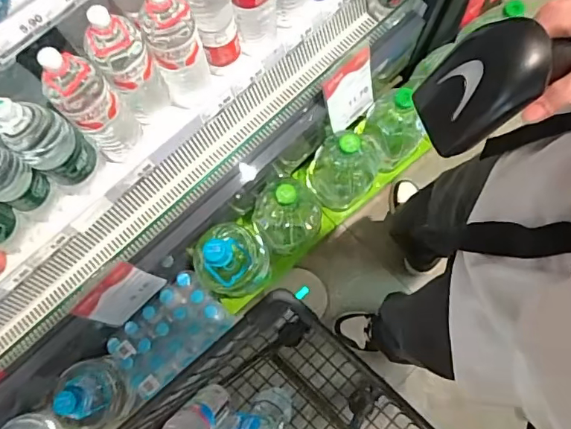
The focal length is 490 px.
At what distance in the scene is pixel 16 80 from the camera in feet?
2.74

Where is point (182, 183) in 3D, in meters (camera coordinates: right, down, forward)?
(-0.239, -0.071, 1.127)

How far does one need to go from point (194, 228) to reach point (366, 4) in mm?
685

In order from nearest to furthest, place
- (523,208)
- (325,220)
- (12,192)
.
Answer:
(523,208) < (12,192) < (325,220)

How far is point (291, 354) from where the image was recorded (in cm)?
90.0

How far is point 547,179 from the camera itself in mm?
457

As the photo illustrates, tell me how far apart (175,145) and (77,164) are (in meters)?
0.22

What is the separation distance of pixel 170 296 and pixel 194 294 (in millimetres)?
57

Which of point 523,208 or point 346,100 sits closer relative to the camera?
point 523,208

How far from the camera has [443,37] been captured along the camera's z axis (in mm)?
1342

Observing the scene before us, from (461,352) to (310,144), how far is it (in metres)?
0.88

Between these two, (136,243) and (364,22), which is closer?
(136,243)

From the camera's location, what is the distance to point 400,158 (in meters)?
1.30

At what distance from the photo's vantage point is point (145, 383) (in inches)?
42.75

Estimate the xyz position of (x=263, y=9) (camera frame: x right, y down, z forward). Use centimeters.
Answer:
(-4.4, -41.6, 99.2)

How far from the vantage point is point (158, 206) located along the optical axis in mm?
1111

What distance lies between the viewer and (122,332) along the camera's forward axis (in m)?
1.17

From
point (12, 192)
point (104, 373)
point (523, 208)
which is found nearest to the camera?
point (523, 208)

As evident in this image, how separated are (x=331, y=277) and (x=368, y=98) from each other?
0.50 m

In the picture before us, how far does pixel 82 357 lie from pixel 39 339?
0.19 metres

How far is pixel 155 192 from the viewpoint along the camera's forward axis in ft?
3.60

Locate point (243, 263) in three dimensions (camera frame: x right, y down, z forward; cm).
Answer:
(-9.2, 10.6, 106.5)

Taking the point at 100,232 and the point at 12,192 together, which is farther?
the point at 100,232
